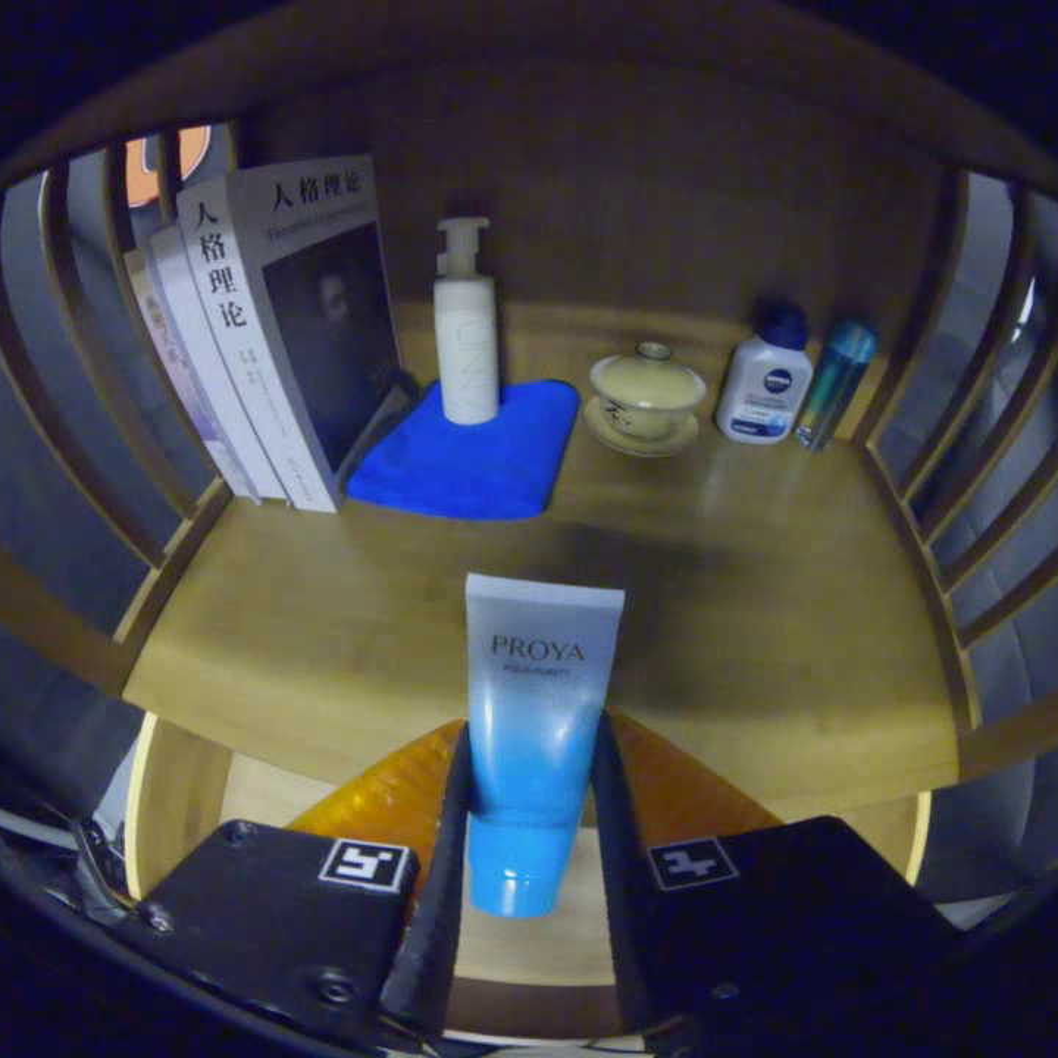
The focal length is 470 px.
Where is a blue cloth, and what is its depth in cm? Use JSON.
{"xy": [453, 472], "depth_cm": 28.1}
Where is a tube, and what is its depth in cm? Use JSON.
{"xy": [545, 626], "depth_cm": 12.3}
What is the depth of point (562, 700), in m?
0.12
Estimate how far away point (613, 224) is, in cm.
23.7
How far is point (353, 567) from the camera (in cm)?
24.8
